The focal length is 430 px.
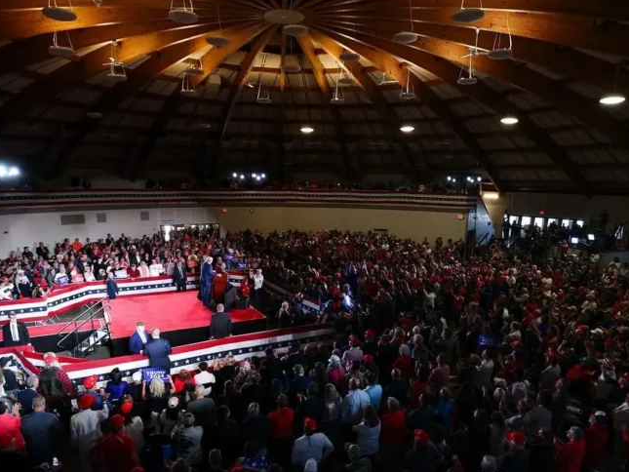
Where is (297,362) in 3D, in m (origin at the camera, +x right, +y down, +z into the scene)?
(-0.29, 2.27, 7.75)

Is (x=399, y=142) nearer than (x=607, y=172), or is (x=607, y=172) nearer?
(x=607, y=172)

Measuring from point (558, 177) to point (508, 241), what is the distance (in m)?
4.46

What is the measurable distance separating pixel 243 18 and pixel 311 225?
18761mm

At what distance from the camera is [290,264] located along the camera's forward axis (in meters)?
17.9

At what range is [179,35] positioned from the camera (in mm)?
12316

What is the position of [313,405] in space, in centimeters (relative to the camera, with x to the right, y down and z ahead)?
(-1, 240, 610)

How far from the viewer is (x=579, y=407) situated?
7.89 meters

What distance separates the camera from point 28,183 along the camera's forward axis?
23.6m

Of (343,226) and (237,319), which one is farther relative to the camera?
(343,226)

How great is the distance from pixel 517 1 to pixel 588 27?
2.20 meters

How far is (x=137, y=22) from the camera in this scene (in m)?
11.4

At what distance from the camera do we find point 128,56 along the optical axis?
41.4 feet

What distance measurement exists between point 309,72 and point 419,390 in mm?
16624

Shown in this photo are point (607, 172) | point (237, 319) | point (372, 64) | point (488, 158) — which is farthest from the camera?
point (488, 158)

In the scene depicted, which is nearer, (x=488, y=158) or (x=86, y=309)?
(x=86, y=309)

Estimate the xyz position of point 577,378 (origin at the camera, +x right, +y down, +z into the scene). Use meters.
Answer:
(4.74, 2.57, 7.66)

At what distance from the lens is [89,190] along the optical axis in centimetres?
2413

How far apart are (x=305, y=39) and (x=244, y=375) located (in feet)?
37.1

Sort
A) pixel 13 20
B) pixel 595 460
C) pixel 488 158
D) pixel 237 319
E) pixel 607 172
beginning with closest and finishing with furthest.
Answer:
pixel 595 460, pixel 13 20, pixel 237 319, pixel 607 172, pixel 488 158

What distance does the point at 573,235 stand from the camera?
23944 millimetres

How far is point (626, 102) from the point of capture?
1507 cm

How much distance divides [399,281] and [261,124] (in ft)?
55.7
